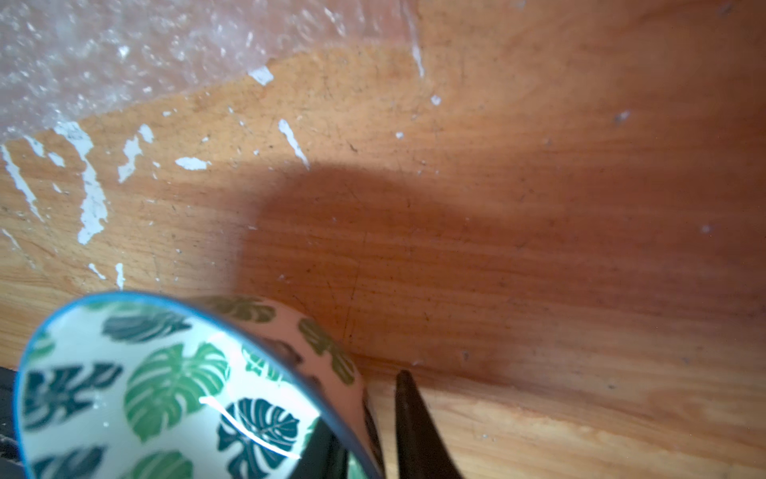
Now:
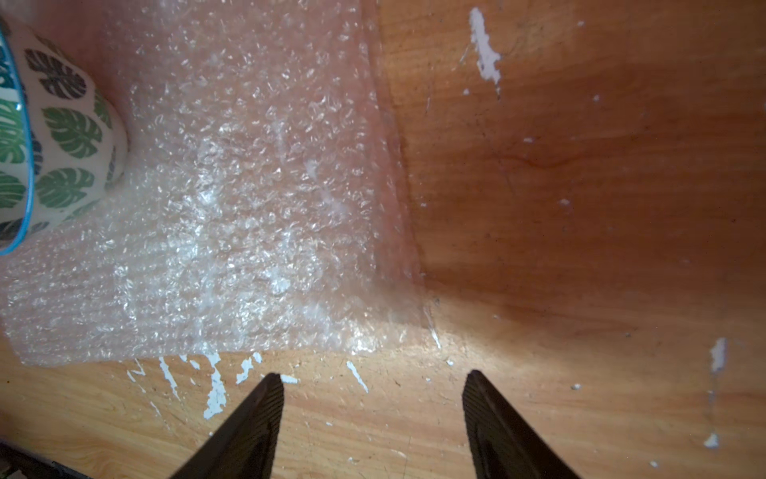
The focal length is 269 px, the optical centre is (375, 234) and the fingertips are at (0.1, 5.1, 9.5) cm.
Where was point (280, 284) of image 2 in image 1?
out of view
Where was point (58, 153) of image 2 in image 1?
out of view
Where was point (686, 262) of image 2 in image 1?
out of view
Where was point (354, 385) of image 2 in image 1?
[290, 160]
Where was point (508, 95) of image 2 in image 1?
out of view
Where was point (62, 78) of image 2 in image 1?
out of view
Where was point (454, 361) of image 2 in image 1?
[442, 96]
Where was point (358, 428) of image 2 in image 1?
[294, 229]
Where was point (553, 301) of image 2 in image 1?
out of view
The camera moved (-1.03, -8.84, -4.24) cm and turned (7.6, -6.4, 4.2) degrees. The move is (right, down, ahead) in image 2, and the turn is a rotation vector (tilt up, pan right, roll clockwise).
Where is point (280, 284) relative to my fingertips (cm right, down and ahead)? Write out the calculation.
Match in image 1: out of view, so can't triangulate
Depth by eye ≈ 14.9 cm
Right of the camera ≈ -5.3 cm
Down from the camera ≈ 2.6 cm
From the fingertips = (right, down, depth) - fingertips = (-5.3, 2.6, 14.9) - (0.1, 5.1, 9.5) = (-5.4, -2.5, 5.4) cm
Between the fingers? no
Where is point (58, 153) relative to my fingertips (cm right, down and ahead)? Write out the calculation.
Match in image 1: out of view, so can't triangulate
Depth by eye ≈ 13.1 cm
Right of the camera ≈ -15.5 cm
Down from the camera ≈ -3.7 cm
From the fingertips = (right, down, depth) - fingertips = (-15.5, -3.7, 13.1) - (0.1, 5.1, 9.5) = (-15.6, -8.8, 3.6) cm
Between the fingers? no
